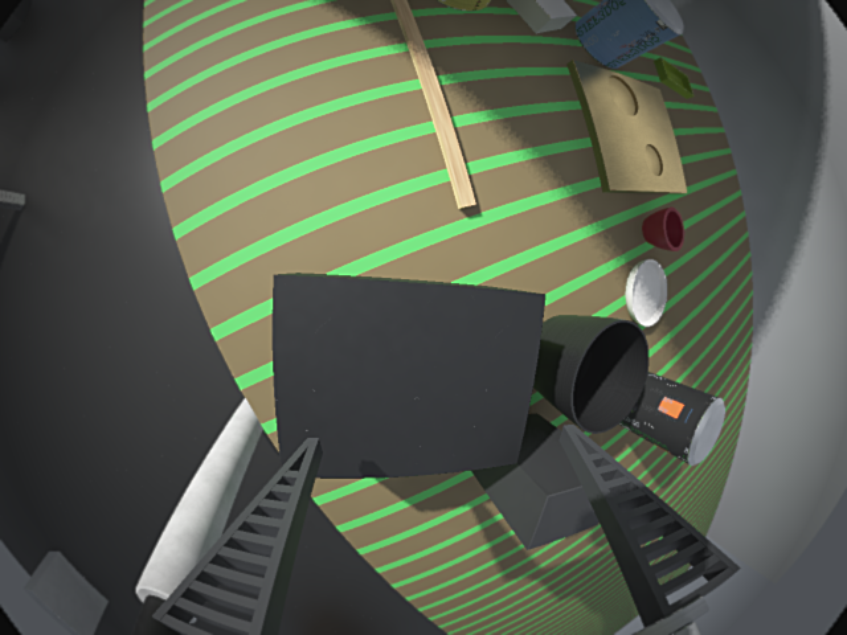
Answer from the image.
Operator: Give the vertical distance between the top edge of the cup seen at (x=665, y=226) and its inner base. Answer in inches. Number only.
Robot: 1.2
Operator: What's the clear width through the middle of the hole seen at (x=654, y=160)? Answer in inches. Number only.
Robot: 1.5
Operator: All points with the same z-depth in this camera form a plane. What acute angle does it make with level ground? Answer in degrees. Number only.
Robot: 17
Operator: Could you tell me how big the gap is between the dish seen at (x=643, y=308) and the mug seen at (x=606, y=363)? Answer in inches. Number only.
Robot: 2.4
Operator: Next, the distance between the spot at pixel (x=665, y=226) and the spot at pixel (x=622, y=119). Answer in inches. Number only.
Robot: 4.8
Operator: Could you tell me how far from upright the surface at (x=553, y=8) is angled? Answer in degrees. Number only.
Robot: 89
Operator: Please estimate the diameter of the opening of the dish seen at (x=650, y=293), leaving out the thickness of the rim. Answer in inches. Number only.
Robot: 2.7
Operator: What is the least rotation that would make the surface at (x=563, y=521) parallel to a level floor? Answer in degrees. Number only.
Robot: 0
